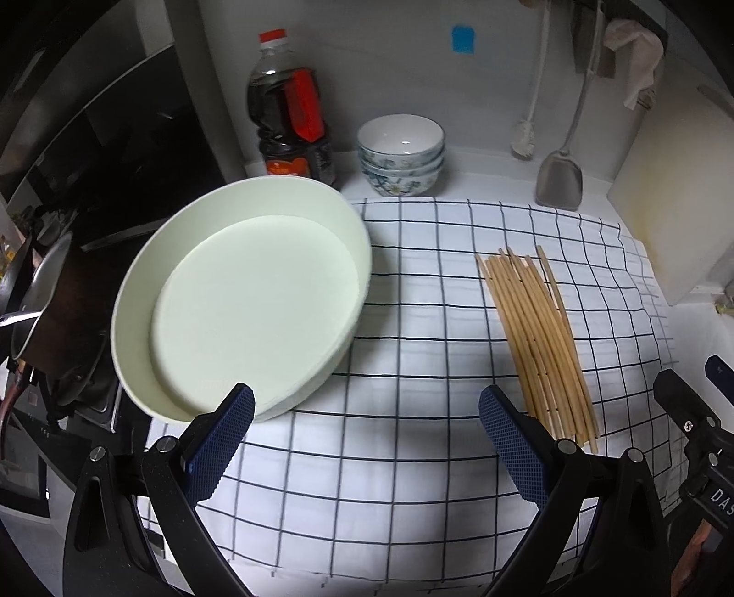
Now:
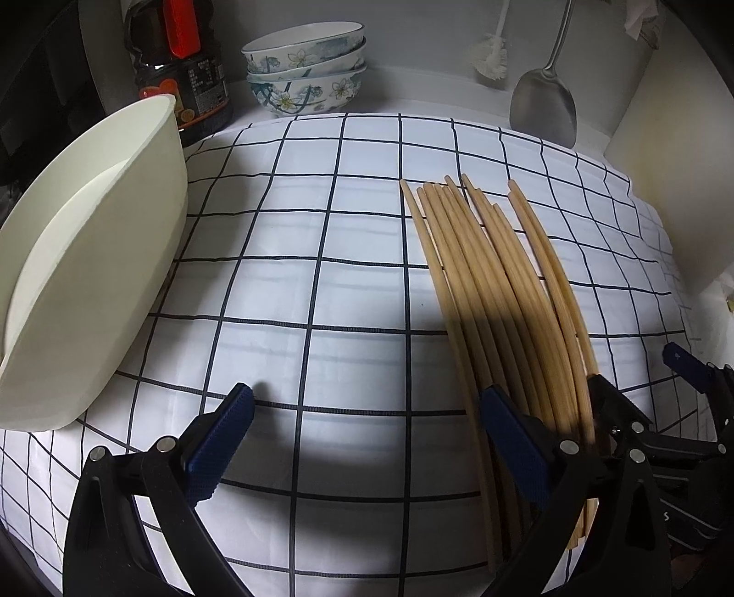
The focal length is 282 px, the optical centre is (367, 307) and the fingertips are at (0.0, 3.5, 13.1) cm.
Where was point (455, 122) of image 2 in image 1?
[502, 205]
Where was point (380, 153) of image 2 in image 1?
[462, 234]
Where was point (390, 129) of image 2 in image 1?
[464, 214]
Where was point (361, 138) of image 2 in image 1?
[449, 222]
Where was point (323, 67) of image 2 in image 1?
[422, 169]
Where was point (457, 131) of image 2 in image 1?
[504, 213]
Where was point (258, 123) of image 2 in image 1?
[372, 199]
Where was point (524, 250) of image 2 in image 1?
[543, 294]
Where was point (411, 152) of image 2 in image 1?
[479, 232]
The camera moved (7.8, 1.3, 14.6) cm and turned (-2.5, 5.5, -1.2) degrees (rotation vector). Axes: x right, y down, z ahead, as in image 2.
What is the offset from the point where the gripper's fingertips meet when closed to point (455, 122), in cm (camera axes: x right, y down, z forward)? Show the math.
Match in image 1: (502, 205)
Lens distortion: too large to triangulate
Depth ≈ 20.2 cm
Right of the camera ≈ 7.8 cm
Down from the camera ≈ -16.3 cm
Offset = (right, down, depth) - fingertips = (7.8, -16.3, 20.2) - (0.0, 3.5, 13.1) = (7.8, -19.8, 7.1) cm
If I closed now, would that point be between the fingertips? no
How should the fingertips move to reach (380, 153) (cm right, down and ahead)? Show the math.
Match in image 1: (462, 234)
Lens distortion: too large to triangulate
Depth ≈ 19.3 cm
Right of the camera ≈ 1.0 cm
Down from the camera ≈ -11.7 cm
Offset = (right, down, depth) - fingertips = (1.0, -11.7, 19.3) - (0.0, 3.5, 13.1) = (1.0, -15.2, 6.2) cm
If I closed now, would that point be between the fingertips? no
